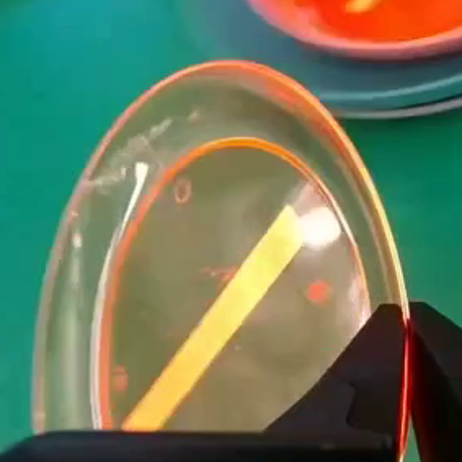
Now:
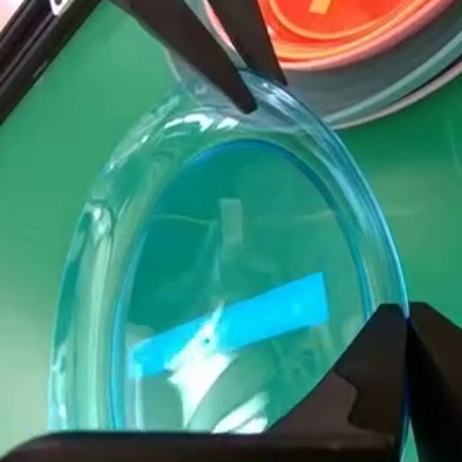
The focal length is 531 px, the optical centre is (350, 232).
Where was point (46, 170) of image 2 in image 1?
out of view
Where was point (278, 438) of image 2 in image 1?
on the gripper
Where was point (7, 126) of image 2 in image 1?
out of view
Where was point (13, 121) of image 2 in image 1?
out of view
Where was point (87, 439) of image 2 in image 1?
on the gripper
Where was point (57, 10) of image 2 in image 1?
out of view
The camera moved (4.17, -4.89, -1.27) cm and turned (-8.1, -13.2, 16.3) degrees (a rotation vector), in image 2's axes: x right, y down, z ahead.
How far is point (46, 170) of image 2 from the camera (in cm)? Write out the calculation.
In image 1: out of view, so can't triangulate
Depth ≈ 43.3 cm
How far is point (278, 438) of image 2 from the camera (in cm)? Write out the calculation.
In image 1: it moves with the camera, so can't triangulate
Depth ≈ 3.5 cm
